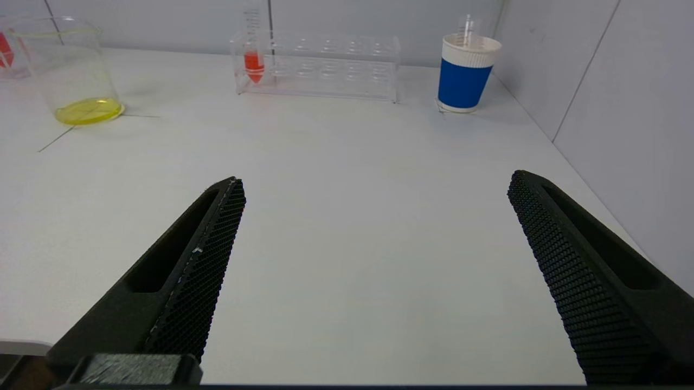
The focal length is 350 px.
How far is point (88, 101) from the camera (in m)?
0.414
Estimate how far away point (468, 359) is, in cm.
22.0
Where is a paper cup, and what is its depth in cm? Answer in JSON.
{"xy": [466, 61], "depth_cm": 45.2}
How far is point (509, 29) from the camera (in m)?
0.589
